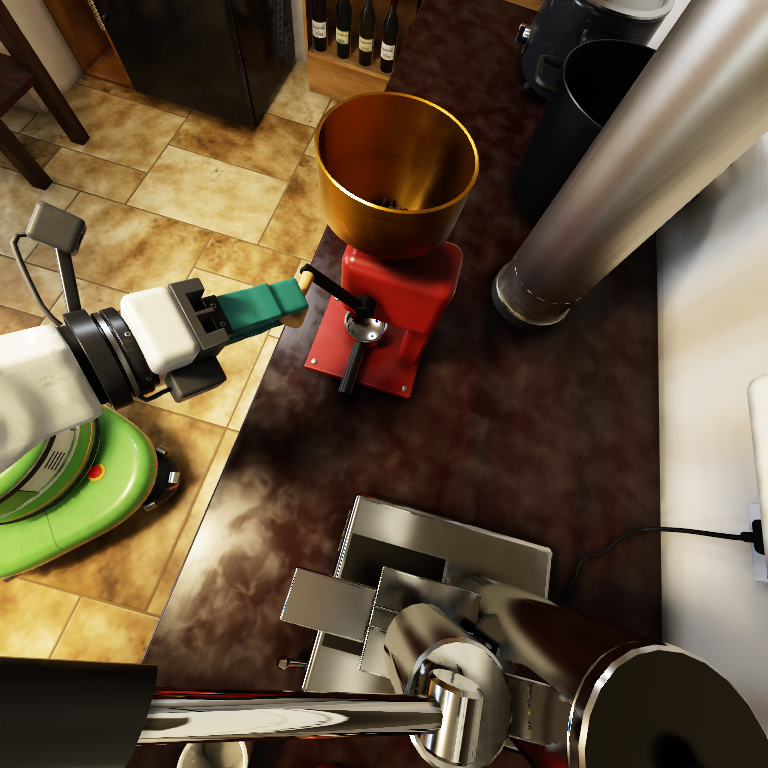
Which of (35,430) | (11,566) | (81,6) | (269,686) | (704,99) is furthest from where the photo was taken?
(81,6)

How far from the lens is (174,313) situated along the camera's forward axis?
0.239m

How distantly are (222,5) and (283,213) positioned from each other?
28.90 inches

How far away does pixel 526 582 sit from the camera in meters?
0.457

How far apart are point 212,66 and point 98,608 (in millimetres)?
2150

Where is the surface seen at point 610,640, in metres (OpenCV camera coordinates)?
(0.137, 0.155, 0.220)

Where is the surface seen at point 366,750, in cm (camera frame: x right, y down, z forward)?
(-2.0, 41.0, 40.9)

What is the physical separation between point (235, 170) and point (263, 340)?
93.7 centimetres

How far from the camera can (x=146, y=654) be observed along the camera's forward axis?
414 mm

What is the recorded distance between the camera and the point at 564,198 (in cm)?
44.8

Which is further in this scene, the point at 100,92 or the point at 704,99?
the point at 100,92

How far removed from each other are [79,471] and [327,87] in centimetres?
218.0

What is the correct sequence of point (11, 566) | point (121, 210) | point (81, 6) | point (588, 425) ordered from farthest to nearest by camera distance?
1. point (81, 6)
2. point (121, 210)
3. point (11, 566)
4. point (588, 425)

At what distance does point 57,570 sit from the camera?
3.777 ft

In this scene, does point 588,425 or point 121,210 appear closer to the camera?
point 588,425

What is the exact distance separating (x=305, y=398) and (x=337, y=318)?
137 millimetres

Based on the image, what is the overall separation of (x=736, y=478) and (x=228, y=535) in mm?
644

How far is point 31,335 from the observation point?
21.7 centimetres

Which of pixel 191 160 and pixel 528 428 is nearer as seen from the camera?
pixel 528 428

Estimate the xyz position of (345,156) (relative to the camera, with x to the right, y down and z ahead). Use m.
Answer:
(-0.034, -0.201, 0.323)

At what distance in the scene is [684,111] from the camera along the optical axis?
1.020ft

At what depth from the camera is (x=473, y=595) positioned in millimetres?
347

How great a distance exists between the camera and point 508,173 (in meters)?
0.753
